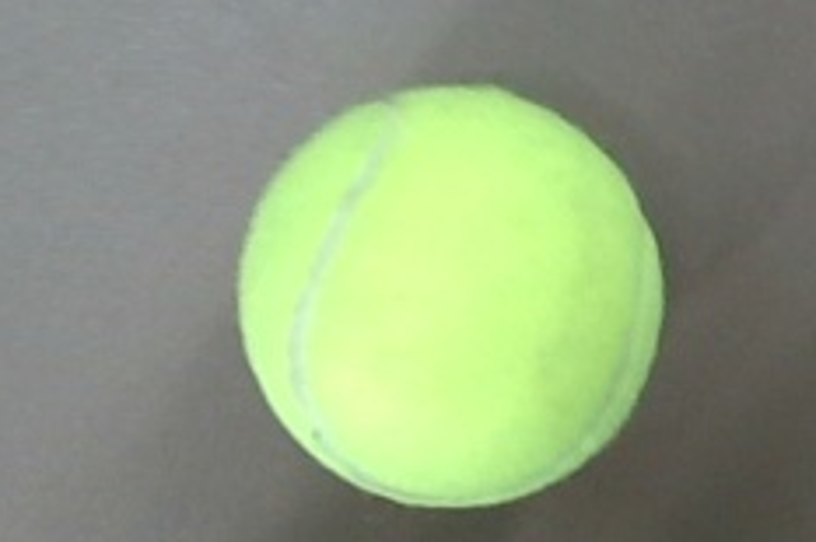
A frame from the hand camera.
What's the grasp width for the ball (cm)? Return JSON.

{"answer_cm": 5.8}

